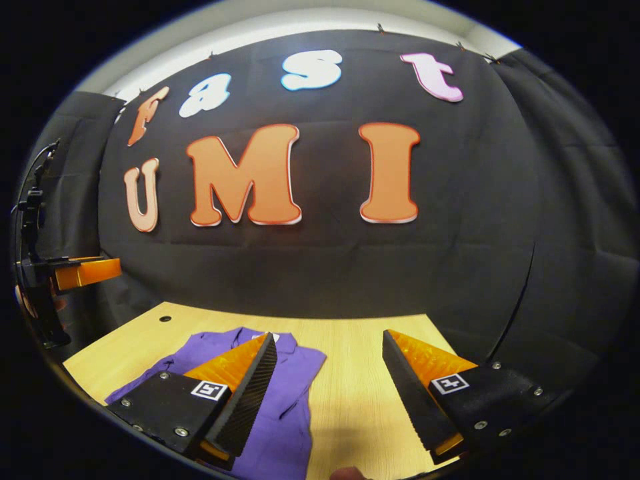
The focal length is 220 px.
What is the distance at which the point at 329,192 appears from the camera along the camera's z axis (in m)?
0.530

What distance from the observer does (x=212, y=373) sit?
0.267 feet

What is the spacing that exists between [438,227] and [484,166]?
0.267m

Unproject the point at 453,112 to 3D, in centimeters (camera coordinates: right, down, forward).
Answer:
(37.7, -42.0, 41.7)

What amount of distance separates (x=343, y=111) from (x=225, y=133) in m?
0.326

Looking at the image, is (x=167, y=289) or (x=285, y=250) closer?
(x=285, y=250)

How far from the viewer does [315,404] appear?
1.019ft

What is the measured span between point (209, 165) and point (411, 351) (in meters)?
0.639

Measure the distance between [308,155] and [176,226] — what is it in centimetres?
50.0

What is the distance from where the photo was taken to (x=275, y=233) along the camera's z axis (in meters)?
0.583

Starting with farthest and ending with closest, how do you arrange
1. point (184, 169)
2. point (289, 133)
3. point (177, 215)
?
1. point (177, 215)
2. point (184, 169)
3. point (289, 133)

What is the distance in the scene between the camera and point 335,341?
567 millimetres

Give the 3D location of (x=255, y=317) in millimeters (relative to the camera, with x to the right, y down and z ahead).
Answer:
(-239, 324, 720)

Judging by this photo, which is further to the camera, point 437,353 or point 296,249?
point 296,249

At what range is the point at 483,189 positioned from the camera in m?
0.481

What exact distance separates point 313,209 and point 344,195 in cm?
9.0

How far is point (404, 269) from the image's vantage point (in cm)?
60.6

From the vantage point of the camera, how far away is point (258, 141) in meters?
0.489

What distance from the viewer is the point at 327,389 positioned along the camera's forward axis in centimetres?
35.8

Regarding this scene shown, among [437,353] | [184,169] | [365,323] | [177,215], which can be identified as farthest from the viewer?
[365,323]

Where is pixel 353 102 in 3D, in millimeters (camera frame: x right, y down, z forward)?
(84, -406, 443)

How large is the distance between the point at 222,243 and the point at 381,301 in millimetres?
550

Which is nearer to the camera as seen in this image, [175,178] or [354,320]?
[175,178]
